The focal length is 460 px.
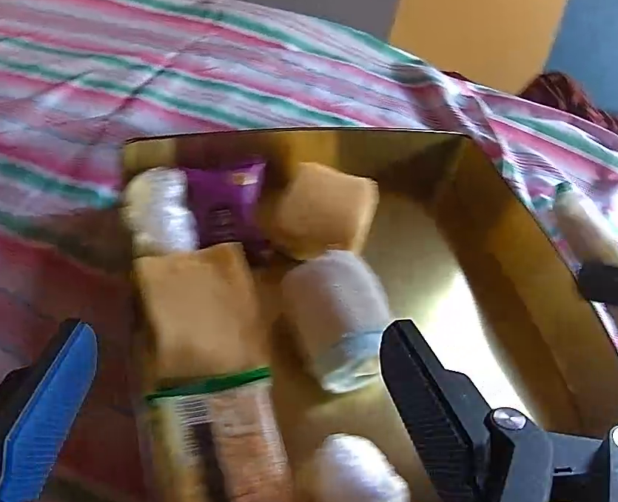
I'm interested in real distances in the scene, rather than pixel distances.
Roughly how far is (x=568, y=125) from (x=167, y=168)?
0.491m

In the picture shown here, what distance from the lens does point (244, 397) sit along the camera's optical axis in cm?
20.5

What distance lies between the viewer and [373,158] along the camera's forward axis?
345 mm

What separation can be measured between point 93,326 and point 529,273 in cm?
29.8

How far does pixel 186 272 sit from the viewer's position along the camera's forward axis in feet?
0.749

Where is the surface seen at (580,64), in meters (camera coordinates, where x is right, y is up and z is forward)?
(0.685, 0.420, 0.902)

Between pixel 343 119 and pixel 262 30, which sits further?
pixel 262 30

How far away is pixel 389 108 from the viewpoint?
455 millimetres

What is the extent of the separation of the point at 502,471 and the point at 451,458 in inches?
0.52

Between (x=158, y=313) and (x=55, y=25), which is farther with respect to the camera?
(x=55, y=25)

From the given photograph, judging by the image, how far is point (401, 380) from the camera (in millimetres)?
105

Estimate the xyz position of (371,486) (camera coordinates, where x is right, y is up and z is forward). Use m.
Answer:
(0.030, -0.101, 0.176)

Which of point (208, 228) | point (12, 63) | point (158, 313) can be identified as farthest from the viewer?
point (12, 63)

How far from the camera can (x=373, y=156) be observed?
345 millimetres

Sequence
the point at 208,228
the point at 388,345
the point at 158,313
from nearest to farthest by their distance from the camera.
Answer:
the point at 388,345 → the point at 158,313 → the point at 208,228

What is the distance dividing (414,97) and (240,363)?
0.382 meters

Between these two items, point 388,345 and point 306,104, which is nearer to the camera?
point 388,345

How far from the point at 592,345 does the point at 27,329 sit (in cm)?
35.0

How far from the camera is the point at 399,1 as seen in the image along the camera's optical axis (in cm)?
88.9

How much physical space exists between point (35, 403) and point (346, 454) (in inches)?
5.59

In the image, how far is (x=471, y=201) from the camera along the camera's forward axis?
0.363m

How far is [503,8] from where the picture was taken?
33.89 inches

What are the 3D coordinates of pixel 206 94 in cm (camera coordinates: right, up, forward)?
(-9.3, 14.5, 39.7)
